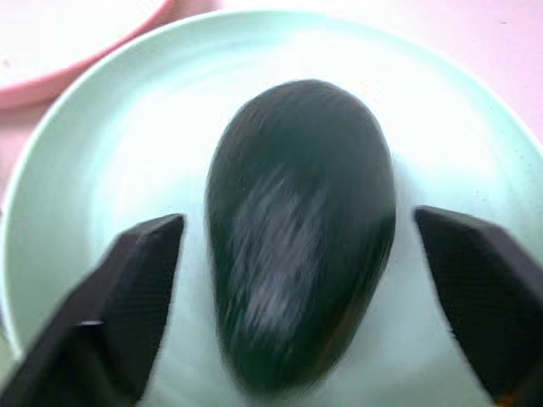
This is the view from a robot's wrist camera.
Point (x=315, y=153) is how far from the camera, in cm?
about 9.4 centimeters
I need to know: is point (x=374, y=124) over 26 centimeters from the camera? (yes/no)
no
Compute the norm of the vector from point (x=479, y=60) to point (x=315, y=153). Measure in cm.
about 15.6 centimeters
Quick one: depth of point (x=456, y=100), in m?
about 0.152 meters
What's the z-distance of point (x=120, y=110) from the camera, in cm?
about 14.0 centimeters
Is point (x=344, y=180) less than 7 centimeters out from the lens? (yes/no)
no
